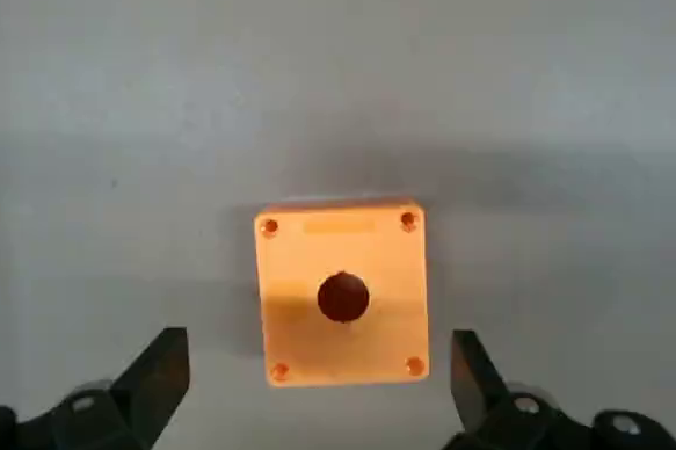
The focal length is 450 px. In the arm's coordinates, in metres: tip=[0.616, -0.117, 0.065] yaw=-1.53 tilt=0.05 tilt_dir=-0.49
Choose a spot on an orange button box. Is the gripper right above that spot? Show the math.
Orange button box: pixel (342, 290)
Spot straight below the gripper: (326, 299)
Offset right in the image ≈ 0.007 m
Offset up in the image ≈ 0.002 m
Image right, in the arm's axes = (cos(yaw), sin(yaw)) = (cos(-1.53), sin(-1.53)) = (0.041, -0.999)
Image up, in the arm's axes = (-sin(yaw), cos(yaw)) = (0.999, 0.041)
Move = offset right × image right + offset up × image up = 0.007 × (0.041, -0.999) + 0.002 × (0.999, 0.041) = (0.002, -0.007) m
Goal = tip + move = (0.616, -0.117) + (0.002, -0.007) = (0.618, -0.124) m
Distance to move = √(0.002² + (-0.007)²) = 0.007 m
Lined up (within 0.02 m)? 0.007 < 0.02, so yes
